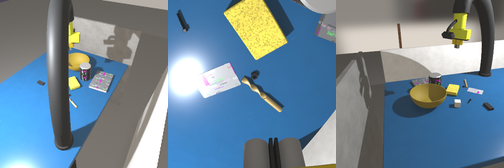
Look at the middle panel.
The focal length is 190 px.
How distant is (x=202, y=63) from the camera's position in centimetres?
35.0

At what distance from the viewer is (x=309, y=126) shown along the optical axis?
1.469 ft

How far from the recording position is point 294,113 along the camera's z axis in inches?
16.66

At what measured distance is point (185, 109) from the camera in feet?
1.331

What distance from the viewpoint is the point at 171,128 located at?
0.437 meters

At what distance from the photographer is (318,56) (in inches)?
13.80

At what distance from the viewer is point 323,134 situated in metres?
0.799

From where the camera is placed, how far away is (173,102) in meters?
0.395

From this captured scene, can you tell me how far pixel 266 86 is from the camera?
0.383 meters

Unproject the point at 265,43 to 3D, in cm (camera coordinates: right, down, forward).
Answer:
(2.3, -6.7, 30.8)

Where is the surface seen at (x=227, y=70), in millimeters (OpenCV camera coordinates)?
(-46, -27, 358)
